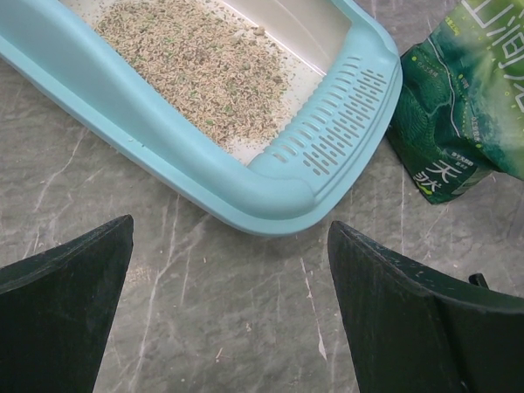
**To bring the green pouch @ (457, 128) to the litter box @ (33, 17), should the robot move it toward the left or the right side of the image?
Options: right | left**
left

**Would moving the gripper ahead by 0.09 metres carry its fingertips past the green pouch @ (457, 128)?
Options: No | Yes**
No

**Would advancing the gripper 0.1 metres along its pointing direction carry the fingertips beyond the point level with the litter box @ (33, 17)?
Options: No | Yes**
No

**Direction in the image for moving the litter box @ (33, 17) to the green pouch @ (457, 128)? Answer up or down.
Options: down | up**
down

